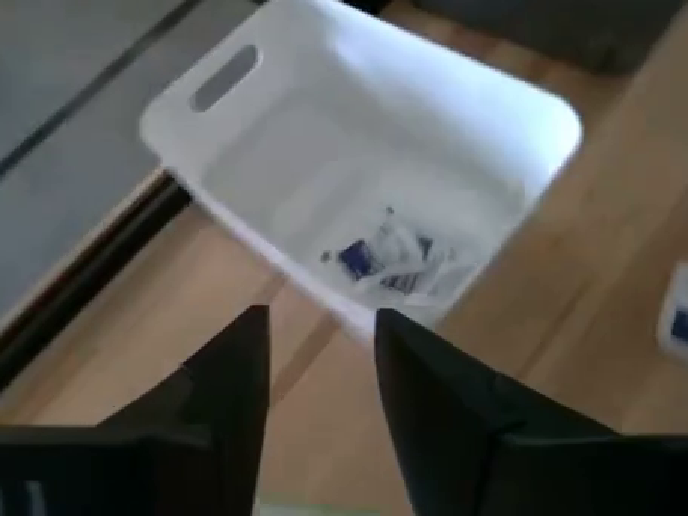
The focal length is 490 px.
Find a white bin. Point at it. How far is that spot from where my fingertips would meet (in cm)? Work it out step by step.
Where the fingertips would meet: pixel (332, 334), depth: about 11.0 cm
White bin: pixel (332, 121), depth: about 33.5 cm
Ahead = object depth - fingertip depth = 33.5 - 11.0 = 22.5 cm
Right of the fingertips: about 2.1 cm
Down from the fingertips: about -10.6 cm
Distance = sqrt(ahead^2 + right^2 + down^2) = sqrt(22.5^2 + 2.1^2 + (-10.6)^2) = 25.0 cm
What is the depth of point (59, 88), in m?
1.739
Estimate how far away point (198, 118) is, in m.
0.292
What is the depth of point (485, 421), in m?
0.062
